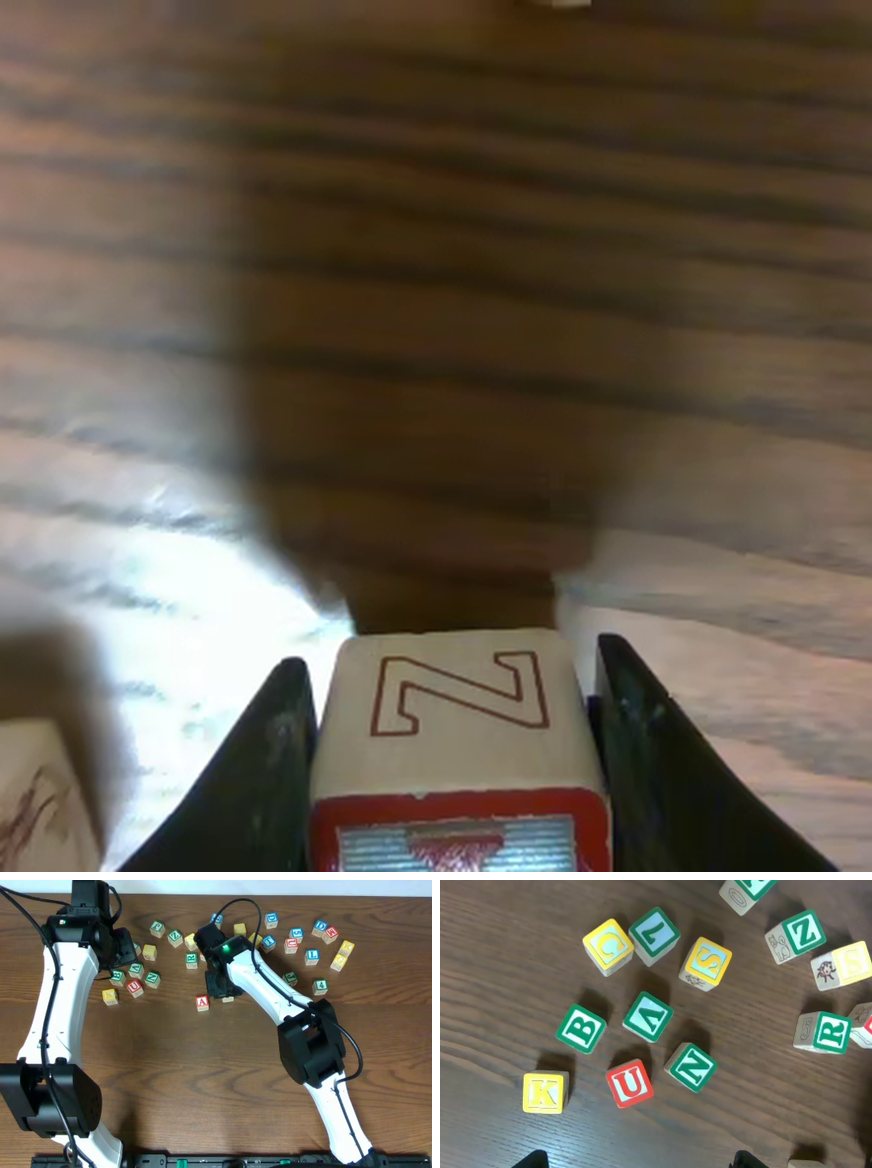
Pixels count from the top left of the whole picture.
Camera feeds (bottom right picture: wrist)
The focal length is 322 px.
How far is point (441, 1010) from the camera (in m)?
0.267
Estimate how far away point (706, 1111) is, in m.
0.285
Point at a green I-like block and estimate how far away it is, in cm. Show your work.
Location: (654, 933)
Opposite edges: (639, 918), (666, 953)
Size in the image = sqrt((666 - 639)^2 + (953 - 918)^2) = 44 px
True size: about 3.4 cm
Depth = focal length * true size / size in the image = 322 * 3.4 / 44 = 24.9 cm
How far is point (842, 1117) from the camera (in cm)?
29.3
